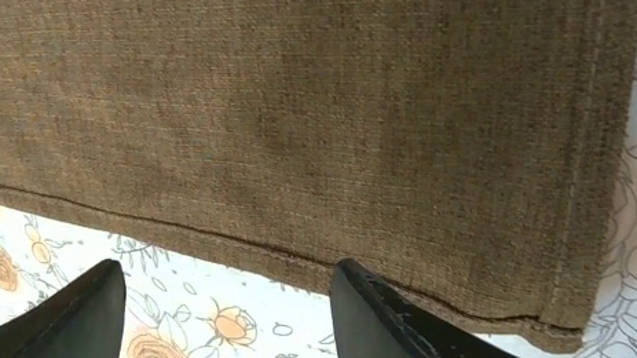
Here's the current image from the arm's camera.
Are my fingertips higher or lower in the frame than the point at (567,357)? higher
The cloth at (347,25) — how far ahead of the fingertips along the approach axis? approx. 4.6 cm
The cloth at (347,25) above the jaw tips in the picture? yes
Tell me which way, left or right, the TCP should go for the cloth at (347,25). right
